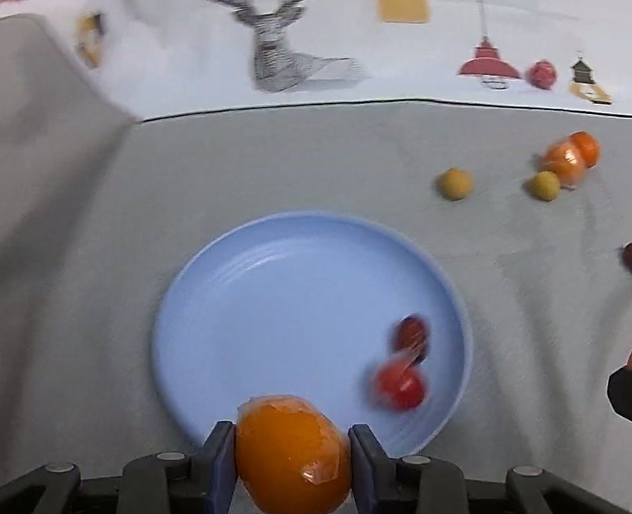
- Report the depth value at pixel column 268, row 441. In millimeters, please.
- I'd estimate 128mm.
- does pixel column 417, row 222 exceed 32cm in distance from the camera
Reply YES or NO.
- YES.
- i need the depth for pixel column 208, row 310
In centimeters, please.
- I'd say 34.1cm.
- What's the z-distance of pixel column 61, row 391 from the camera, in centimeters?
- 29.6cm or so.
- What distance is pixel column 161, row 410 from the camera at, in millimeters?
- Its depth is about 294mm.
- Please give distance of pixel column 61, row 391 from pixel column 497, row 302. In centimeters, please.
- Close to 31.1cm.
